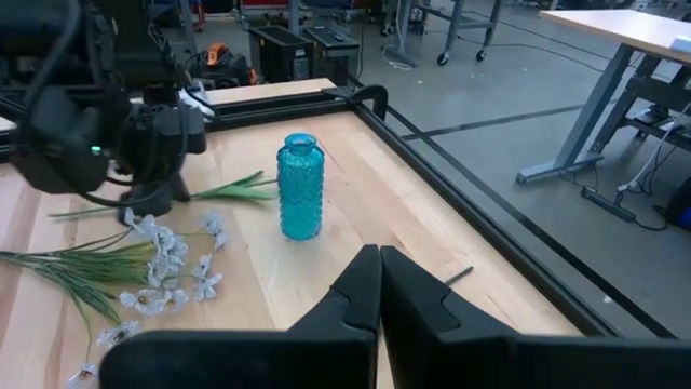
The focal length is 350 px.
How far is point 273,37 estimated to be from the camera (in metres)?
2.228

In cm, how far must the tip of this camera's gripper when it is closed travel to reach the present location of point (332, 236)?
35.4

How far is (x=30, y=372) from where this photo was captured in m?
0.305

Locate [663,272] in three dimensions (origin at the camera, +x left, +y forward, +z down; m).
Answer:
(-1.471, 1.603, 0.357)

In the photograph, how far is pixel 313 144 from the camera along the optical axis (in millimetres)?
389

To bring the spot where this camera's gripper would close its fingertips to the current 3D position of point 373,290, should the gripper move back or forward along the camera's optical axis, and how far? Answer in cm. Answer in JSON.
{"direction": "back", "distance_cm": 3.6}

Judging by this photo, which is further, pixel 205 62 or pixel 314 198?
pixel 205 62

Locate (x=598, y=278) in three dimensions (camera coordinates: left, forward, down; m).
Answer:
(-1.133, 1.553, 0.370)

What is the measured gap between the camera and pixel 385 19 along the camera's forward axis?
422.0cm

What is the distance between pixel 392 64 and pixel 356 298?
12.334 ft

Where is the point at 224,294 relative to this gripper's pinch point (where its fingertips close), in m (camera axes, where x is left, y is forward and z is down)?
(0.146, 0.271, 0.089)

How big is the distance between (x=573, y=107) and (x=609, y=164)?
93.8 centimetres

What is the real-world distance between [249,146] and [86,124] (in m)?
0.323

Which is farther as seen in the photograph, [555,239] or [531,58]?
[531,58]

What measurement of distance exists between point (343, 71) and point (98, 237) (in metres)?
2.138

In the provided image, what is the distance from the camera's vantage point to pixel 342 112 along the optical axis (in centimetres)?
74.2

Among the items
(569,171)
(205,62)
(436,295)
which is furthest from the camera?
(569,171)

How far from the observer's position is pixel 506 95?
10.260ft

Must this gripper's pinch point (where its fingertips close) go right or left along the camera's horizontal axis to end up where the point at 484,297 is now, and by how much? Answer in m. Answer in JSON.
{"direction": "right", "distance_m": 0.148}

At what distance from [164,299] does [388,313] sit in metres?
0.352

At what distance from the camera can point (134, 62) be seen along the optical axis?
507 millimetres

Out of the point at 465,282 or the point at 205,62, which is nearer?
the point at 465,282

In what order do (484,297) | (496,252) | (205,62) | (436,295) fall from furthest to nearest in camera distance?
(205,62), (496,252), (484,297), (436,295)

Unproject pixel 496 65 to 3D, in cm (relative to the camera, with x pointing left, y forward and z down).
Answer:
(-161.6, 376.0, -142.1)

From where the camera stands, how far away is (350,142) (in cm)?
65.1

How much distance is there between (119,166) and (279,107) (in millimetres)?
367

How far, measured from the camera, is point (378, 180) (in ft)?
1.848
